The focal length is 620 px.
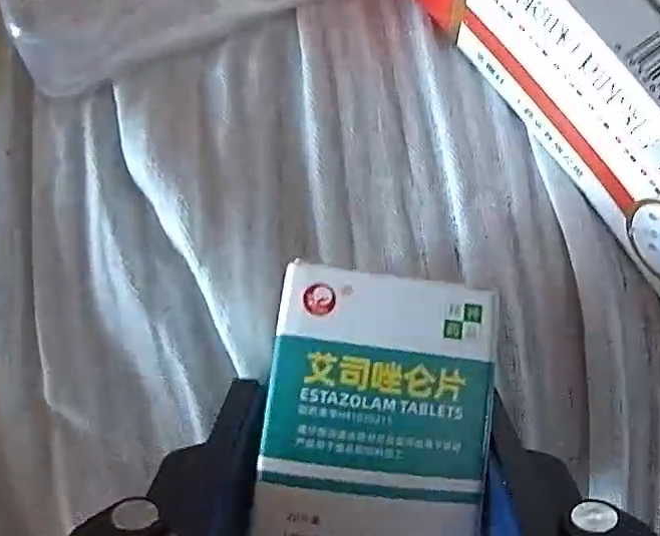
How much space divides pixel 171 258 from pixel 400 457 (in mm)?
66

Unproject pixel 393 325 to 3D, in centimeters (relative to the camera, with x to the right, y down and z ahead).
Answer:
(1.1, 1.0, 10.2)

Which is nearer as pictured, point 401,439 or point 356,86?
point 401,439

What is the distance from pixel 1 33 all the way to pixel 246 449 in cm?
12.5

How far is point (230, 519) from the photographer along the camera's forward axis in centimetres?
8.4

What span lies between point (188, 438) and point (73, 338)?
3.3cm

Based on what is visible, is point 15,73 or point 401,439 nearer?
point 401,439

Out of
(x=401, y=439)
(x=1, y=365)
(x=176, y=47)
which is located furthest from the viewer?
(x=176, y=47)

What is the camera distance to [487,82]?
0.501 ft

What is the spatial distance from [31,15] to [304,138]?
8.1 cm

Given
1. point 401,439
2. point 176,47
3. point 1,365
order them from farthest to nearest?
point 176,47 > point 1,365 > point 401,439

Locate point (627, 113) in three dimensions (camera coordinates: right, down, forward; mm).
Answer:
(63, -33, 118)

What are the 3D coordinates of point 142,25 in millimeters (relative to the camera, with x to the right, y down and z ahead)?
(-48, -60, 142)

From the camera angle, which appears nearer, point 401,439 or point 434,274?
point 401,439

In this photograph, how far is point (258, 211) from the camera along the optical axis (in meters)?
0.14

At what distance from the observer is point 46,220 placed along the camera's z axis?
0.13 m

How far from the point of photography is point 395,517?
9.4cm

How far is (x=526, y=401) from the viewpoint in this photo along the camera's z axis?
0.13 metres

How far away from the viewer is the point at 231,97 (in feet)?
0.47

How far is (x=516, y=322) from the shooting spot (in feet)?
0.45

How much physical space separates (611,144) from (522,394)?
0.06 m

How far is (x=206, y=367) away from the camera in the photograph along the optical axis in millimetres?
127

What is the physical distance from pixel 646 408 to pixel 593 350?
2.2cm
